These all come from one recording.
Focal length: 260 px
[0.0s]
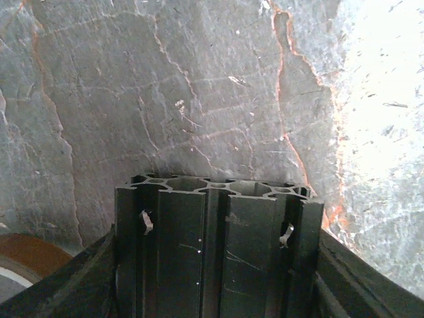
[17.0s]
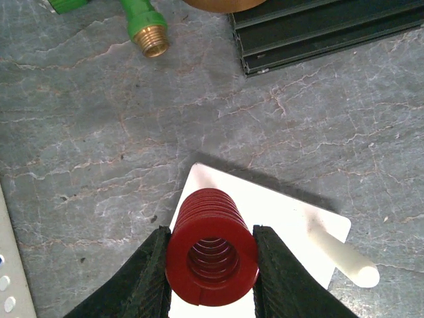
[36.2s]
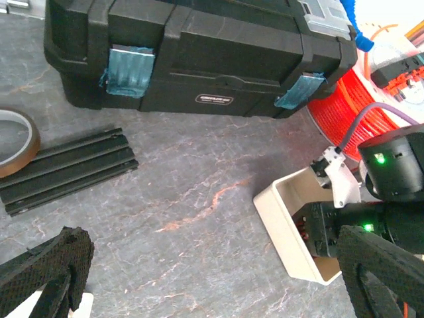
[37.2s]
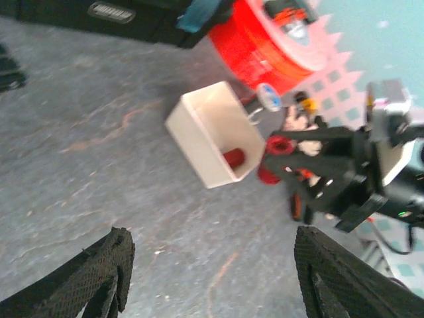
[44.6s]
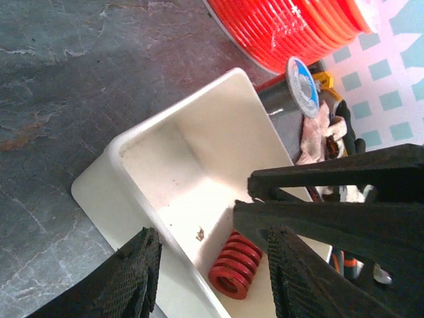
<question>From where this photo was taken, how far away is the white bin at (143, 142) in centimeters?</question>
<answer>17.4 centimeters</answer>
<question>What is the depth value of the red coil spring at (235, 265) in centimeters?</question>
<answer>17.6 centimeters</answer>
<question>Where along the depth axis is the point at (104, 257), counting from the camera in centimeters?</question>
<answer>14.2 centimeters</answer>
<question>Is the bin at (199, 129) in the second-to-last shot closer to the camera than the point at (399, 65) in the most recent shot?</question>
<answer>Yes</answer>
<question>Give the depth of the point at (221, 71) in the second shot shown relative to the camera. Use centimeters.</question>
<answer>19.6 centimeters</answer>
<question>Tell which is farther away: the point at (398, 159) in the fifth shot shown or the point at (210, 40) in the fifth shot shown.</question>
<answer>The point at (210, 40) in the fifth shot shown</answer>
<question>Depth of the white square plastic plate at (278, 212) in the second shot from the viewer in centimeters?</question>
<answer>18.3 centimeters</answer>
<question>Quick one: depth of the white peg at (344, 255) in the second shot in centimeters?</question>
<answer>13.9 centimeters</answer>
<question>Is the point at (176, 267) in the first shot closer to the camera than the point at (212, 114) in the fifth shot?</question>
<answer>Yes</answer>
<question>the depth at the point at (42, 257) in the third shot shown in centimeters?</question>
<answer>7.3 centimeters</answer>
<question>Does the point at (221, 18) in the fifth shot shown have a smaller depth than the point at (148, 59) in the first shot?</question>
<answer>No</answer>
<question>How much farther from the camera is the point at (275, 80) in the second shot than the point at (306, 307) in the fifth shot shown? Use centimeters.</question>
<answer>14.0 centimeters</answer>
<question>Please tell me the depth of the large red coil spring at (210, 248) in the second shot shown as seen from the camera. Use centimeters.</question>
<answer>10.3 centimeters</answer>
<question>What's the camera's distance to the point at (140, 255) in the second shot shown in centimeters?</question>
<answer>7.4 centimeters</answer>
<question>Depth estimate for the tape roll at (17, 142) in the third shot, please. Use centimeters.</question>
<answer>31.7 centimeters</answer>
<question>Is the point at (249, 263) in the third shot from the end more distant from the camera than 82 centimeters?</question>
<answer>No</answer>
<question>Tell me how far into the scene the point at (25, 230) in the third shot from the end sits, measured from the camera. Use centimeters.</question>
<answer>28.5 centimeters</answer>
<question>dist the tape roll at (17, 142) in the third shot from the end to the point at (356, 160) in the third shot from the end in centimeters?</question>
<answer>59.3 centimeters</answer>
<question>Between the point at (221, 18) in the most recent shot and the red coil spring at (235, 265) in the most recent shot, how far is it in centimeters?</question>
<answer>25.3 centimeters</answer>
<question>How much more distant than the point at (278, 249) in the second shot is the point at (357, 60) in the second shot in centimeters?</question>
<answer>12.0 centimeters</answer>
